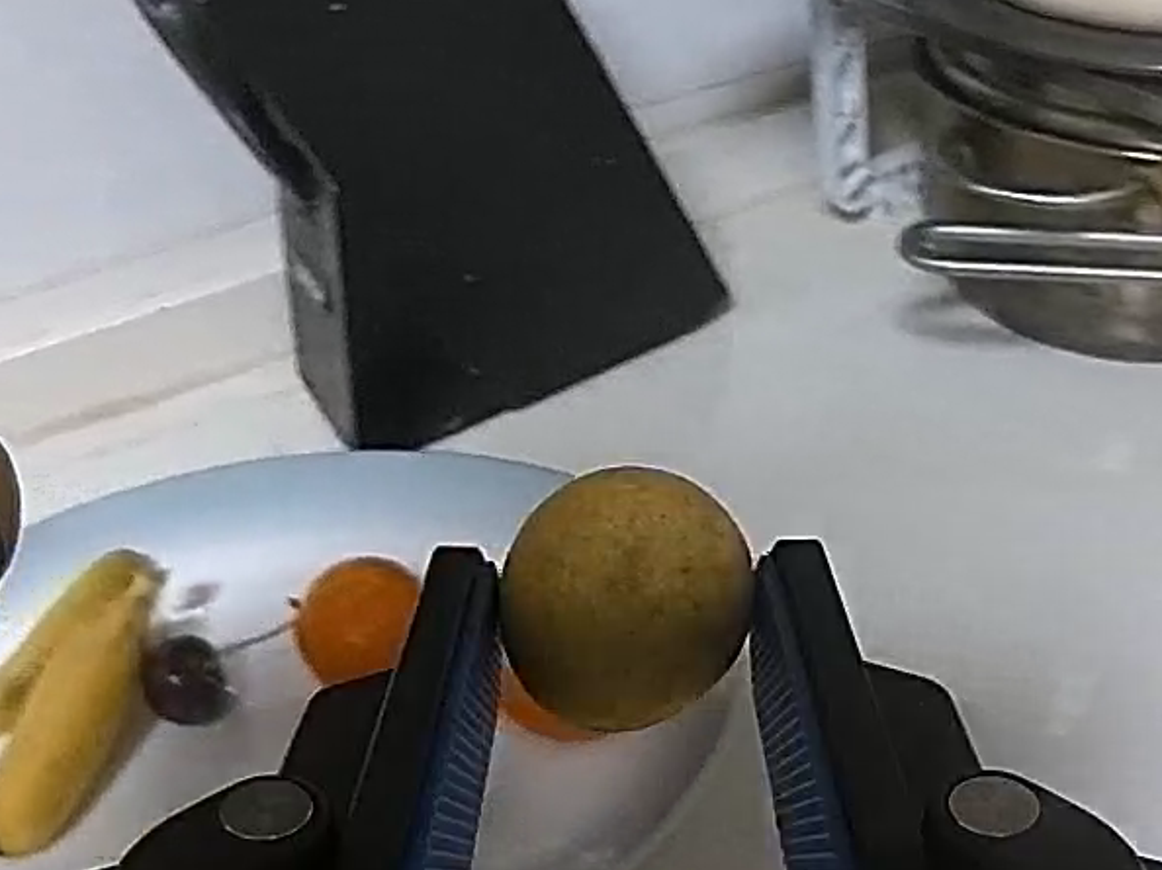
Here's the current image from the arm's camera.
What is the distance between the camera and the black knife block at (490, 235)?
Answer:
It's about 0.445 meters away.
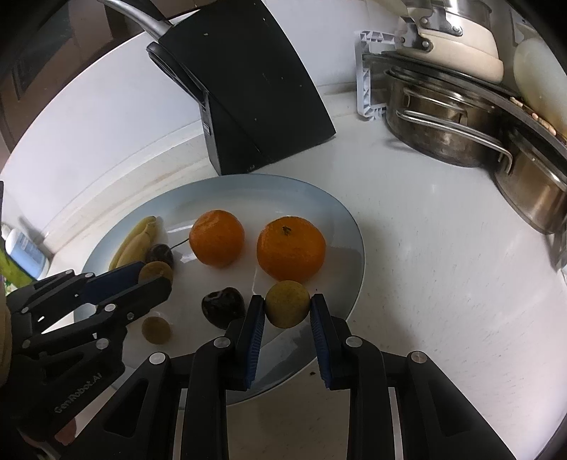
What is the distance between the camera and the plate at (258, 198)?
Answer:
It's about 0.214 meters away.
